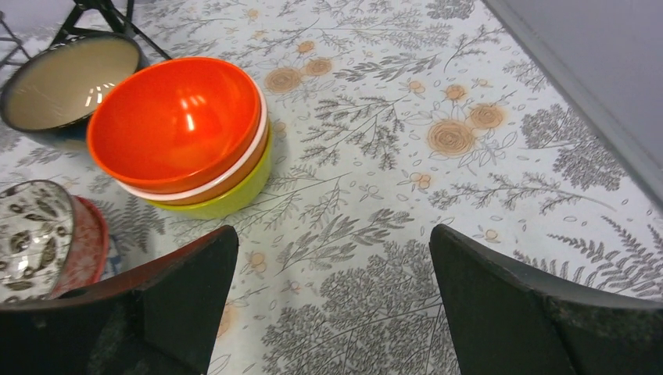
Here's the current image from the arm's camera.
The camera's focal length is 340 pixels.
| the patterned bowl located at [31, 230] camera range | 245 millimeters |
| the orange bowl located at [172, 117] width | 111 millimeters |
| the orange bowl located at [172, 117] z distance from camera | 254 millimeters |
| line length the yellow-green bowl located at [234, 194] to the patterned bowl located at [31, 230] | 155 millimeters |
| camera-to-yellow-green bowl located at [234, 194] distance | 234 millimeters |
